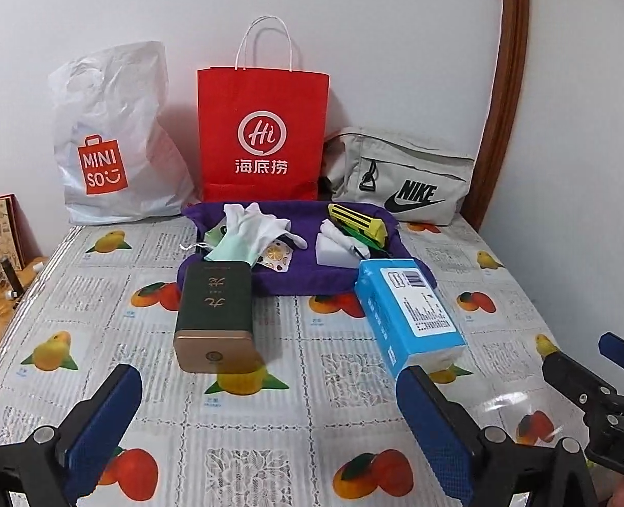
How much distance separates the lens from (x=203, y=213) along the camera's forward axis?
20.26 inches

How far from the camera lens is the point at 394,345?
0.34m

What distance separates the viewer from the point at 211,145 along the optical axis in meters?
0.53

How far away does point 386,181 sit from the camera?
608mm

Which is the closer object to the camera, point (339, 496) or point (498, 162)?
point (339, 496)

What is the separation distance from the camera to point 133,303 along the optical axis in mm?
367

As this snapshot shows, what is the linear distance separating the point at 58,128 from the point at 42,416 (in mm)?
458

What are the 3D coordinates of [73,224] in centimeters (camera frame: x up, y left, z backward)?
(6.9, 46.5, -48.9)

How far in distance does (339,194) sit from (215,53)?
1.301 ft

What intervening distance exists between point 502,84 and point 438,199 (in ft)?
1.33

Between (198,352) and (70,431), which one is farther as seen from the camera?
(198,352)

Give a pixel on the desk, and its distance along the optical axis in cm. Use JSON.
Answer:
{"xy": [255, 439], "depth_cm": 25.8}

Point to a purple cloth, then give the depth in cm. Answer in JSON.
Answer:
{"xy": [304, 276], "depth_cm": 41.3}

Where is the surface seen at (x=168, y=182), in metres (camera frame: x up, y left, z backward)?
(0.131, 0.248, -0.504)

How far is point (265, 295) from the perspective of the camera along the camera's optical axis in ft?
1.37

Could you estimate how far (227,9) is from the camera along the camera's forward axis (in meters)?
0.47

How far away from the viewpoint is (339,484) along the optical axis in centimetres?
23.3

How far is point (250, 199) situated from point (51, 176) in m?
0.51
